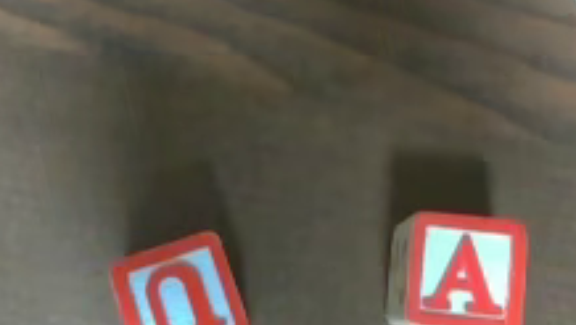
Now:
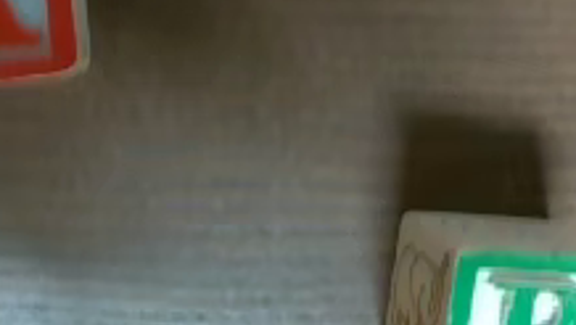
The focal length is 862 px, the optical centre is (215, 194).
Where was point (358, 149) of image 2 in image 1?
out of view
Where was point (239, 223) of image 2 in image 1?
out of view
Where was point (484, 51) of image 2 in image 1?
out of view
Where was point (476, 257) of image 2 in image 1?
out of view
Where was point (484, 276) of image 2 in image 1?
out of view
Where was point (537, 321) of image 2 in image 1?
out of view
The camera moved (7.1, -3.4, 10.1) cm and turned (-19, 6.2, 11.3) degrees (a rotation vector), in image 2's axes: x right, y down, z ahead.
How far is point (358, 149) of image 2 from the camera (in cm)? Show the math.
In image 1: out of view, so can't triangulate
Depth ≈ 16.0 cm
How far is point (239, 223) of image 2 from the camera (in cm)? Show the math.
In image 1: out of view, so can't triangulate
Depth ≈ 16.0 cm
